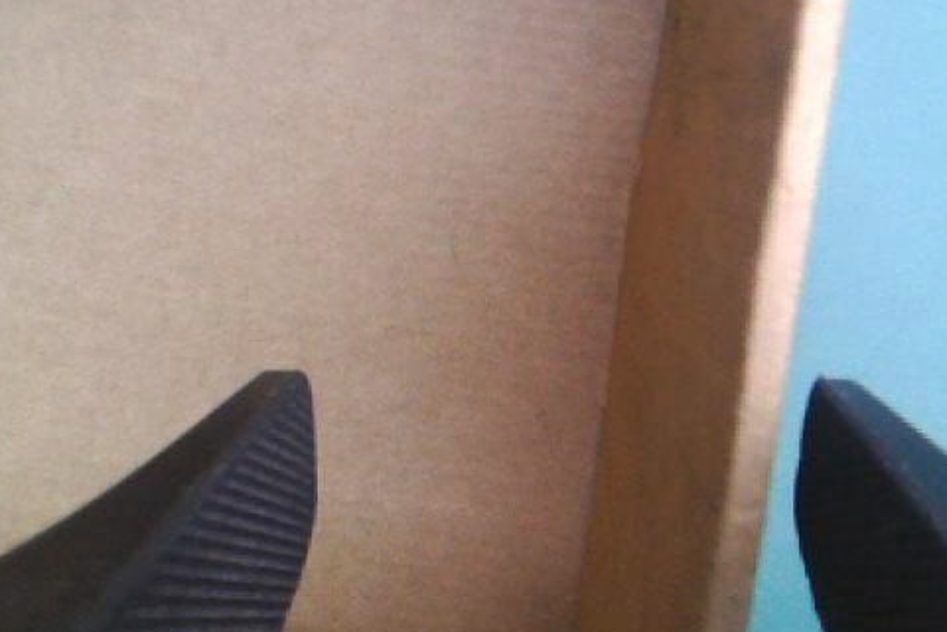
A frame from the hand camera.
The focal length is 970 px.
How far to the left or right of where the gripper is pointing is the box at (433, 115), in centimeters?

Left by 2.2 cm.

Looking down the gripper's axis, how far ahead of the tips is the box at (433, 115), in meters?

~0.065 m.

